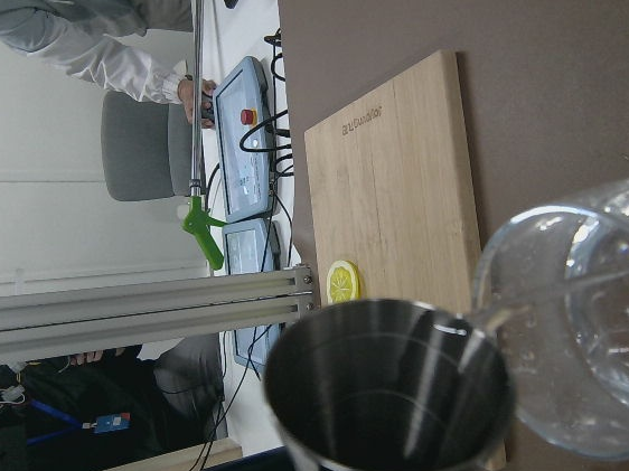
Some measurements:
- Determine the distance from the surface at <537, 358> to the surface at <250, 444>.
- Around 110.4 cm
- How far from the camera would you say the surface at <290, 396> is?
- Around 20.2 cm
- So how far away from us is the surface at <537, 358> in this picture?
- Around 16.7 cm
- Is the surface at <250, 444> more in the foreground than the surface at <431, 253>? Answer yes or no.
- No
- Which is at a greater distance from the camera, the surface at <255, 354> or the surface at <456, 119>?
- The surface at <255, 354>
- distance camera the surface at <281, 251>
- Around 95.8 cm
